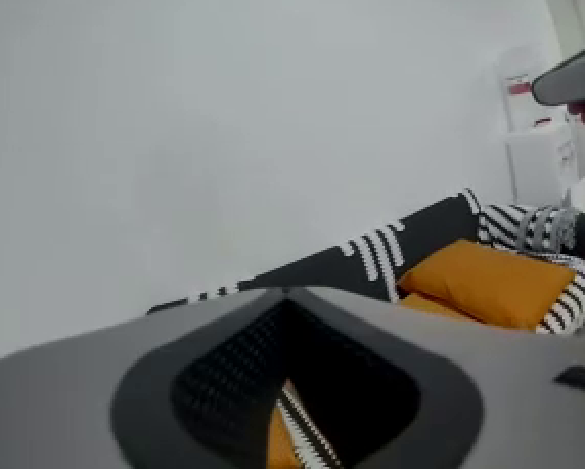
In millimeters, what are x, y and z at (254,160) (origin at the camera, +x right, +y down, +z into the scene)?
(-132, -256, 1062)

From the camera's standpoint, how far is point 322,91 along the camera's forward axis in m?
1.107

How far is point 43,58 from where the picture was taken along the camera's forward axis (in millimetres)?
711

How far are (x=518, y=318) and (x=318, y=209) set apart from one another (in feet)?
2.458

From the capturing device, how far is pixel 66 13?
0.697 meters

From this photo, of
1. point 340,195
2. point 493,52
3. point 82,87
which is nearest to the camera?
point 82,87

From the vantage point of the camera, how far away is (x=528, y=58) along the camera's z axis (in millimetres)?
1266

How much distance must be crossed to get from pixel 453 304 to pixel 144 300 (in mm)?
1021

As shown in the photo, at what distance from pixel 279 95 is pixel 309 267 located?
648 millimetres

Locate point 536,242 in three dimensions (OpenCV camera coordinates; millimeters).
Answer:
(1007, 90, 1151)

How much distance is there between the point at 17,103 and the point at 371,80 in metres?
1.356

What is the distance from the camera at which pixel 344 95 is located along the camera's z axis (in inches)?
45.16

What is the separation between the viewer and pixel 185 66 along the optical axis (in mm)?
900

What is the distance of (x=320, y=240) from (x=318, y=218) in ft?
0.290

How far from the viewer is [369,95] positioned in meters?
1.190

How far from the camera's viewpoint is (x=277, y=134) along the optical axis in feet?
3.520

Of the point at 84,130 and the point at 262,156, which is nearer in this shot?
the point at 84,130

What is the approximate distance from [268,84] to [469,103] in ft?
3.671

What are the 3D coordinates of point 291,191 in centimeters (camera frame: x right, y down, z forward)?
(-0.2, -15.6, 113.7)

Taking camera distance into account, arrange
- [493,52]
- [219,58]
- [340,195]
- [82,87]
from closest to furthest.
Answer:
[82,87] → [219,58] → [340,195] → [493,52]

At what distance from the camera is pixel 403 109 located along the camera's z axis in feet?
4.164

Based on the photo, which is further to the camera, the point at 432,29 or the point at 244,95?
the point at 432,29

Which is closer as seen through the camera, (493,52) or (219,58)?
(219,58)
